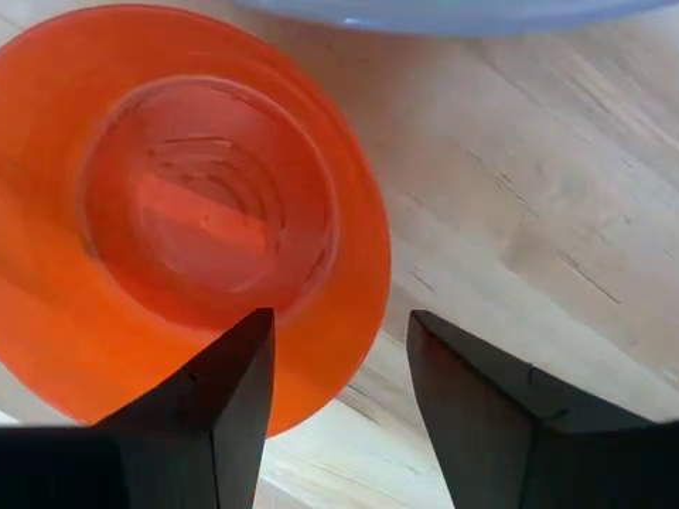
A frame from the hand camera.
Query: The point at (427, 351) closer than 4.5 cm to the lens?
(a) Yes
(b) No
Result: b
Query: Please identify which of the point at (440, 482) and the point at (248, 191) is nearest the camera.
(a) the point at (440, 482)
(b) the point at (248, 191)
Result: b
Query: What's the depth to the point at (630, 277)?
(a) 30 cm
(b) 16 cm
(c) 58 cm
(d) 111 cm
Result: b
Query: From where this photo was taken, how far away is the point at (433, 259)?
(a) 16 cm
(b) 9 cm
(c) 6 cm
Result: a
Query: Find the depth of the point at (92, 293).
(a) 31 cm
(b) 15 cm
Result: b
Query: Depth to the point at (210, 170), please.
(a) 105 cm
(b) 14 cm
(c) 28 cm
(d) 54 cm
Result: b
